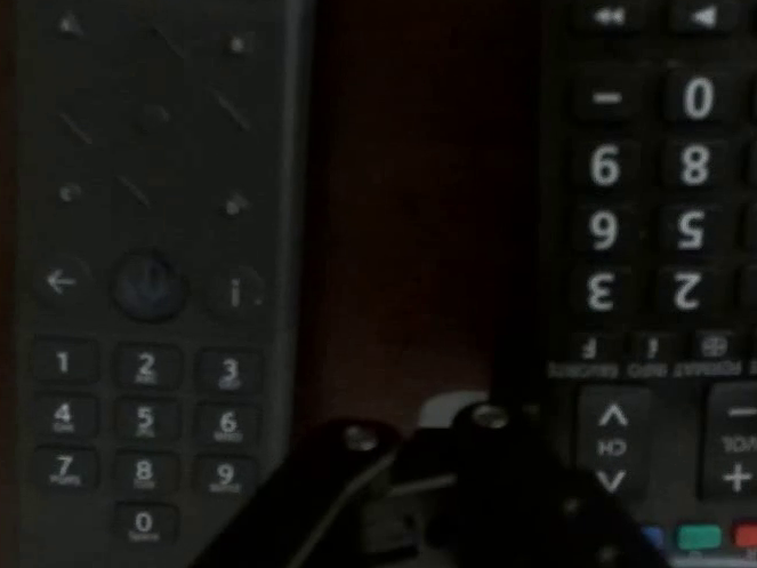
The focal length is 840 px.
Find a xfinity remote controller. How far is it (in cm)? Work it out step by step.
Location: (158, 200)
Edges: (16, 252), (299, 252)
Apparent size = 299 - 16 = 283 px
Actual size: about 4.4 cm
Depth = focal length * actual size / apparent size = 840 * 4.4 / 283 = 13.1 cm
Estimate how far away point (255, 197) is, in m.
0.136
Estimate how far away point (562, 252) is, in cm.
14.0
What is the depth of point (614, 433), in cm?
14.6
